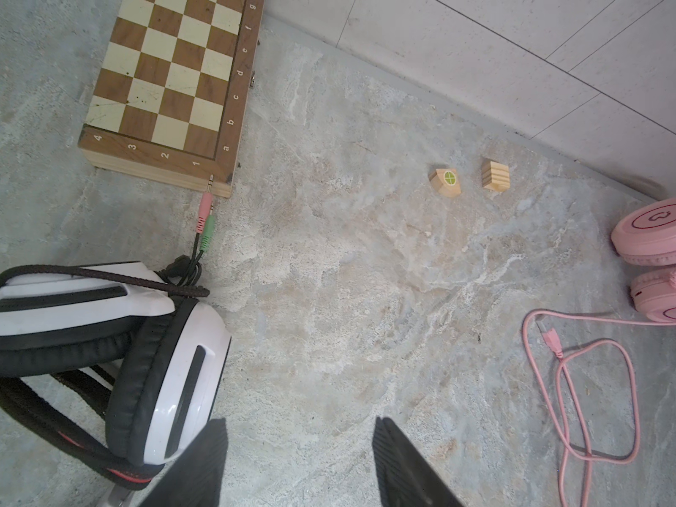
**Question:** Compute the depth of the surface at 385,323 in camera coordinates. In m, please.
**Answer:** 0.310

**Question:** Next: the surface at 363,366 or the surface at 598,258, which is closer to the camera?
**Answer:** surface at 363,366

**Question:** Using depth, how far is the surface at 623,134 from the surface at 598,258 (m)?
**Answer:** 0.171

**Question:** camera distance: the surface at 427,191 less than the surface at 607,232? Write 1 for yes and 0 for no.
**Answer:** 1

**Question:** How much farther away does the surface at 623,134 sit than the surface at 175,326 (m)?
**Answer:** 0.327

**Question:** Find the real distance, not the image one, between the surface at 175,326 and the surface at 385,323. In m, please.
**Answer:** 0.214

